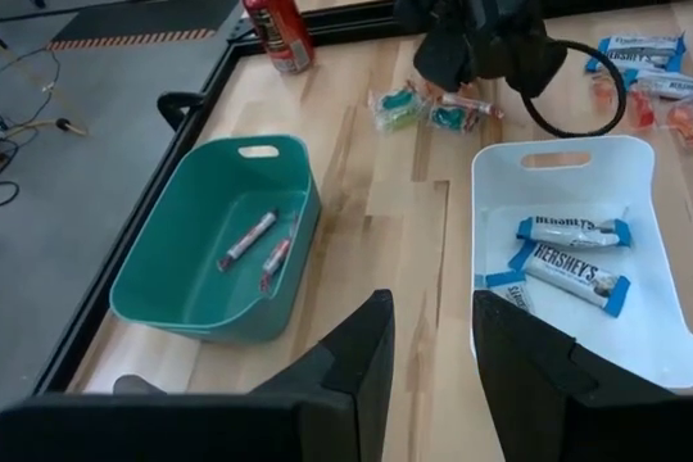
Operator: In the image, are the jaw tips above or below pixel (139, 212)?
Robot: The jaw tips appear below pixel (139, 212) in the image.
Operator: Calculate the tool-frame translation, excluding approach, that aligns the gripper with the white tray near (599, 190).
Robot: Shift 0.171 meters to the right and 0.034 meters down.
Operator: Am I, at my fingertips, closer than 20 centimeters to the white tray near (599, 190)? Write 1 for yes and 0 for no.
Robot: 0
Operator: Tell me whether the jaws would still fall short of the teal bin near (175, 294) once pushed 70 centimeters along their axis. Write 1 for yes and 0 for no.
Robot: 0
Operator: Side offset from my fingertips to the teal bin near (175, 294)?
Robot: Around 0.230 meters to the left.
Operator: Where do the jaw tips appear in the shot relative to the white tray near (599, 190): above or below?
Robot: In the shot, the jaw tips are below the white tray near (599, 190).
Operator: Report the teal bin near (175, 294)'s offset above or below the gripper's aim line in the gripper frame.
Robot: The gripper's vertical error to the teal bin near (175, 294), expressed in its own frame, is 0.140 meters down.
